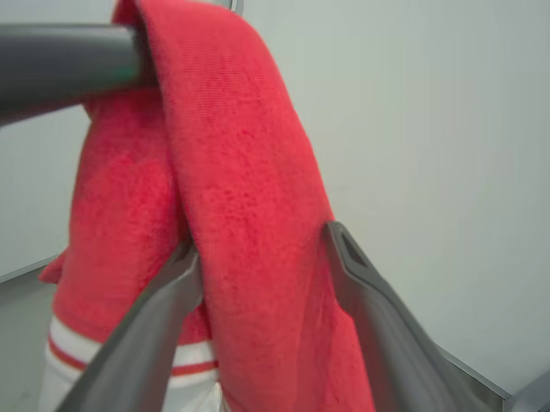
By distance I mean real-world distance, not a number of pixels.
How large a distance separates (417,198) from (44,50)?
0.625 metres

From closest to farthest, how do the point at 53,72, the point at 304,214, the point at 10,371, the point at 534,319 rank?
the point at 53,72 → the point at 304,214 → the point at 10,371 → the point at 534,319

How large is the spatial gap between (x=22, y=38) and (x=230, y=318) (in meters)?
0.101

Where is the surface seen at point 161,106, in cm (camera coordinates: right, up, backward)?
(-3.7, 3.3, -9.0)

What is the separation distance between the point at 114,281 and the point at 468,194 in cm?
60.4

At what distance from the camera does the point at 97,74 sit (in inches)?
2.85

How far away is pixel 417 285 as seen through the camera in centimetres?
63.7

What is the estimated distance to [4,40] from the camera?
0.060 meters

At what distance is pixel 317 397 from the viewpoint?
119 mm

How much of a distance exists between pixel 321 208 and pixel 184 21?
0.267 ft

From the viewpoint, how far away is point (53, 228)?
56.1cm

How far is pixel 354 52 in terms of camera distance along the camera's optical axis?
1.838 ft

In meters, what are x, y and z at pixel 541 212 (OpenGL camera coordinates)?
(0.443, -0.010, -0.481)

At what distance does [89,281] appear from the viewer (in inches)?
3.52

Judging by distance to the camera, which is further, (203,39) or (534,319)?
(534,319)

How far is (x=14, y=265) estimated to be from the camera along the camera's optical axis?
1.749 feet

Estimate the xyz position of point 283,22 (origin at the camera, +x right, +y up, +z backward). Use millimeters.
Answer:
(20, 408, -618)

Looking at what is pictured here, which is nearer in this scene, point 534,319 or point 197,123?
point 197,123

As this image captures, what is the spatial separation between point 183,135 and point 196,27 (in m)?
0.034

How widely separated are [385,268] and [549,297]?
281 millimetres

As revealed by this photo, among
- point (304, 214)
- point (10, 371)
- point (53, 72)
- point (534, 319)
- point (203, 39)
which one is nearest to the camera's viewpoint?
point (53, 72)

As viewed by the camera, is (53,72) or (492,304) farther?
(492,304)

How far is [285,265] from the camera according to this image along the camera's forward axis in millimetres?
106
